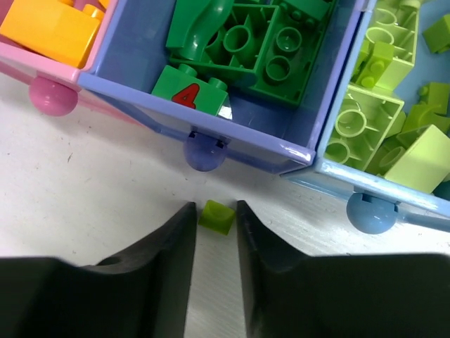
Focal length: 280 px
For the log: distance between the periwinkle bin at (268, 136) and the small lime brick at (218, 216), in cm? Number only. 7.7
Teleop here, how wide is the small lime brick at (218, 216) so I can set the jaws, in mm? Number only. 17
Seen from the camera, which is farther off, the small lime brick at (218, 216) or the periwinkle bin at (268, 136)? small lime brick
